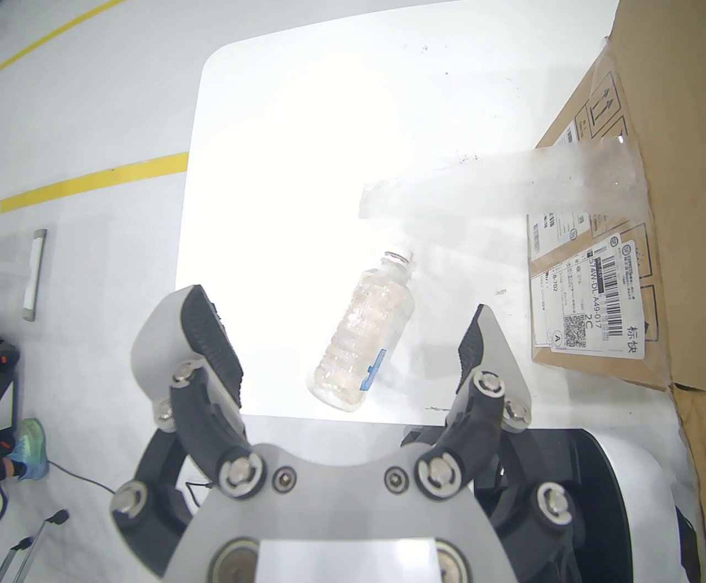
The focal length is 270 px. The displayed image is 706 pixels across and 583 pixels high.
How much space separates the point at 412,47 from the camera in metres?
0.362

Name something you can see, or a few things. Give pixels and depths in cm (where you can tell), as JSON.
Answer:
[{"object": "bottle", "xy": [362, 342], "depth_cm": 26.1}, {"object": "clear plastic wrapper", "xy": [496, 175]}]

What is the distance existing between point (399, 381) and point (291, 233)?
0.233 meters

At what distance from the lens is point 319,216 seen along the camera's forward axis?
1.156 feet

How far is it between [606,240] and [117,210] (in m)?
1.636

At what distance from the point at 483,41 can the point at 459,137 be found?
16.2 centimetres

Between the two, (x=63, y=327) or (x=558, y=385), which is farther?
(x=63, y=327)

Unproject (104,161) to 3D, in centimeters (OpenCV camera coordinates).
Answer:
(-120.0, -66.4, 124.6)

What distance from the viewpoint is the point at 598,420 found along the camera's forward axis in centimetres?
26.1

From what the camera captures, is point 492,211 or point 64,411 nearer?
point 492,211

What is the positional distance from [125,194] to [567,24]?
1599mm

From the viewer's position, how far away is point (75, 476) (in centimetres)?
104.1

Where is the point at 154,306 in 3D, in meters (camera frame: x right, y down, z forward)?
(-0.782, 0.054, 1.074)

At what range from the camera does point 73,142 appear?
1.318m

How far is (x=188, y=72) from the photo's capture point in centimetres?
123.0

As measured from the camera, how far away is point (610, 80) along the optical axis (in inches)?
6.24

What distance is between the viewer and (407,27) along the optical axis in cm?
36.8

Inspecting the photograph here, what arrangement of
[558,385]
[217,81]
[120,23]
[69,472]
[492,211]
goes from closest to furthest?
1. [558,385]
2. [492,211]
3. [217,81]
4. [69,472]
5. [120,23]
